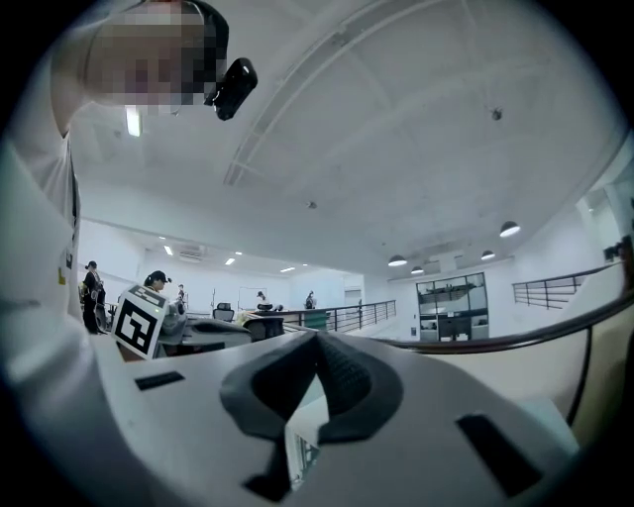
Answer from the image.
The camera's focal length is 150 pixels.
Query: Pixel column 184, row 226 is less than 90cm from camera, true?
Result: nope
Query: Looking at this photo, what's the depth of pixel column 369, row 172 in centimetres?
Result: 255cm
Query: Who is nearer to the camera, pixel column 313, row 197 or pixel column 202, row 221?
Result: pixel column 202, row 221
Query: Determine whether pixel column 365, row 151 is positioned farther from the camera than pixel column 368, row 207.
Result: nope
Query: I want to know how far pixel column 263, row 239 is from the camera. I need it in centimetres.
Result: 290cm
Query: Determine the distance from pixel column 202, row 221 to pixel column 184, row 226. I need it in centimetres.
Result: 32cm
